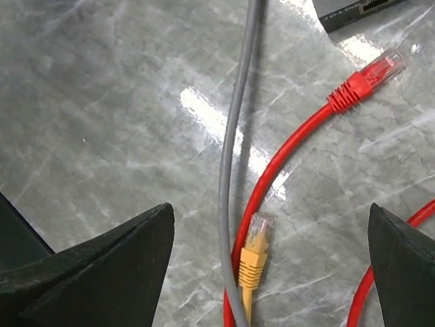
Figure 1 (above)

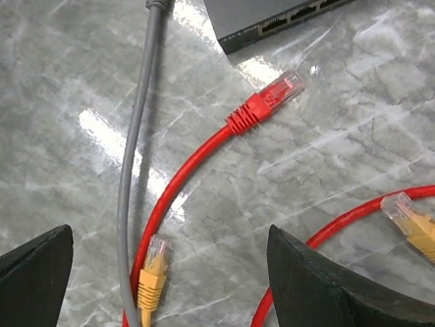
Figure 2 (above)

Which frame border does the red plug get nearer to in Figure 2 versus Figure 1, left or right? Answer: Left.
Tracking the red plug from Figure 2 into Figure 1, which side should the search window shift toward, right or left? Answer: Right.
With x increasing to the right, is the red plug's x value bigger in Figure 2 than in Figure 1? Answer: No.
